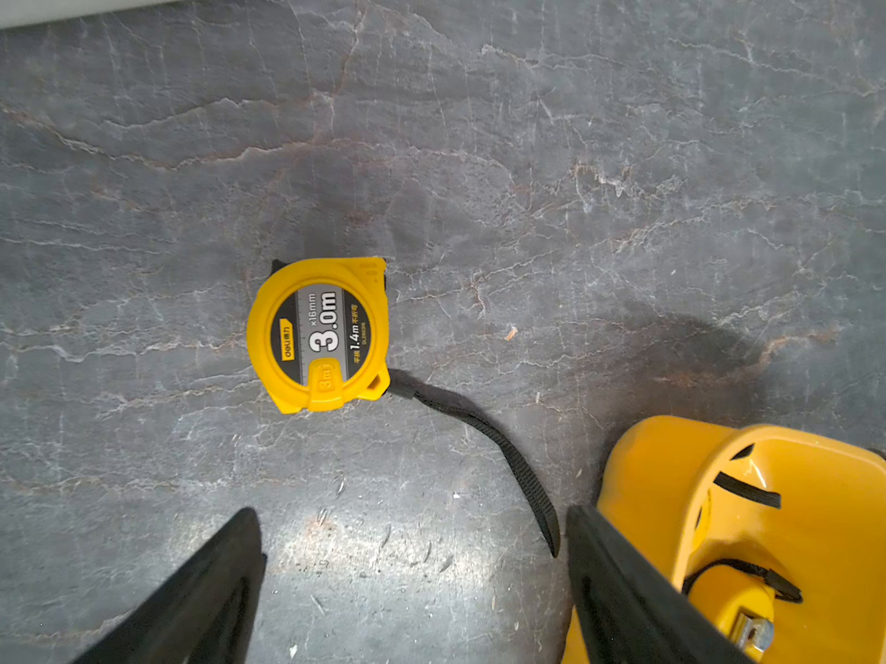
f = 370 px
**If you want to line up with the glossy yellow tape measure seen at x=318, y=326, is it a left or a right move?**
Left.

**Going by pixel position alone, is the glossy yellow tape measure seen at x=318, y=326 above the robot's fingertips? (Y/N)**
Y.

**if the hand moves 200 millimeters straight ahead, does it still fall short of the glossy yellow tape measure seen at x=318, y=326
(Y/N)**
N.

